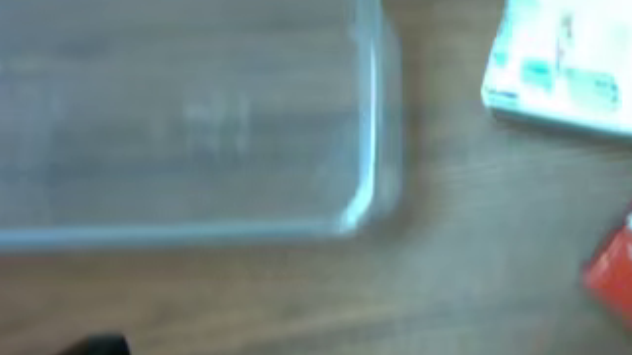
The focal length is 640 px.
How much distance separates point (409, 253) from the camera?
1.123 ft

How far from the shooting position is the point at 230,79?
389mm

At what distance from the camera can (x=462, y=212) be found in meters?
0.334

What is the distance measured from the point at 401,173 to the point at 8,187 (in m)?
0.250

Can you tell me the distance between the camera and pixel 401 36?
356 millimetres

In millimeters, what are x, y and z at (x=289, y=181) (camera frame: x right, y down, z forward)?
(-14, 2, 370)

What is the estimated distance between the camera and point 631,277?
0.274 m

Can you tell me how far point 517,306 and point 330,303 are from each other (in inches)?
3.95

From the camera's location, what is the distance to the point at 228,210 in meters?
0.381

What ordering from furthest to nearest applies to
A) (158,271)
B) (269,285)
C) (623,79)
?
(158,271)
(269,285)
(623,79)

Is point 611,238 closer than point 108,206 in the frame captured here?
Yes

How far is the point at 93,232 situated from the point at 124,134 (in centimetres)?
6.0

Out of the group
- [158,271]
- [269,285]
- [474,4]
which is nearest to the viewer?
[474,4]

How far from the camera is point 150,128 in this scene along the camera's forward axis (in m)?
0.404

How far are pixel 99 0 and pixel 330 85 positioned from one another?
0.132 m

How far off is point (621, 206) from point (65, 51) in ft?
1.144

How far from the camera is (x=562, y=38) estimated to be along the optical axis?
28.6cm

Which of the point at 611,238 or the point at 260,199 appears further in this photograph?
the point at 260,199

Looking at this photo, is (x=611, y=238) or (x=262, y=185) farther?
(x=262, y=185)

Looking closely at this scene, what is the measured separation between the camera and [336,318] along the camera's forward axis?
35.3cm

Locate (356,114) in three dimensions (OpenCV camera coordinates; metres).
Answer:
(0.023, -0.035, 0.360)

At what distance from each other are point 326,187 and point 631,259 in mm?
165

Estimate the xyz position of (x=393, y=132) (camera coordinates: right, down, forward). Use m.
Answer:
(0.044, -0.025, 0.352)
